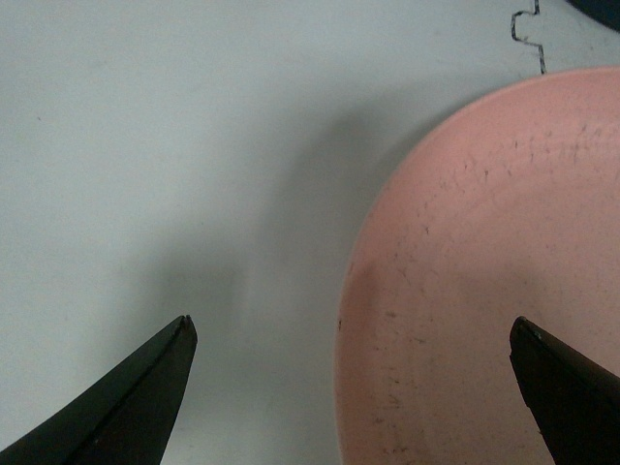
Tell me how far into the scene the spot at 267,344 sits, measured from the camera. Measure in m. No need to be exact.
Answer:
roughly 0.14 metres
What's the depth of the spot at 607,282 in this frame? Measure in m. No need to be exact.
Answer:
roughly 0.15 metres
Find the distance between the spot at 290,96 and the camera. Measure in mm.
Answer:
roughly 177 millimetres
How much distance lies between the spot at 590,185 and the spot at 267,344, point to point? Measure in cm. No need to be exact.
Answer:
roughly 15 centimetres
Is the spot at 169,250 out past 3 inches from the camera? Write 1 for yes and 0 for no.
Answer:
1
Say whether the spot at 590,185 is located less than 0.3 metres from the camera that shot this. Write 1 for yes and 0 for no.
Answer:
1
